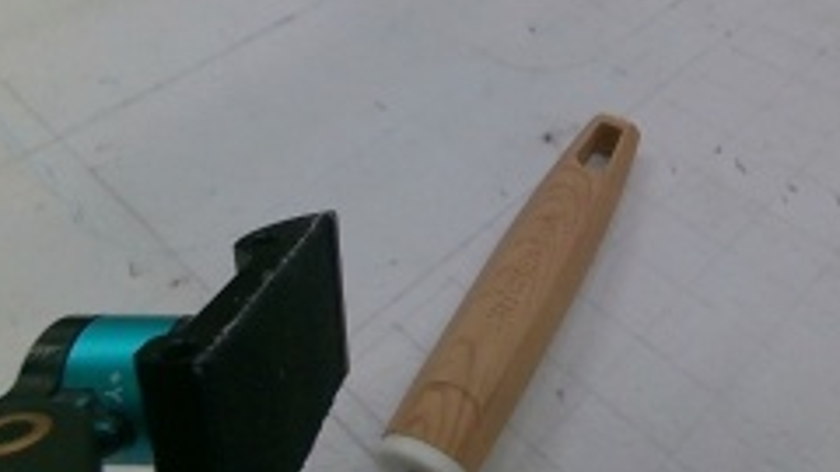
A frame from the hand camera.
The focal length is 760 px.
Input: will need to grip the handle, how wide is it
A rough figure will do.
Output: 2 centimetres
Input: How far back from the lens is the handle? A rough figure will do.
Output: 18 centimetres
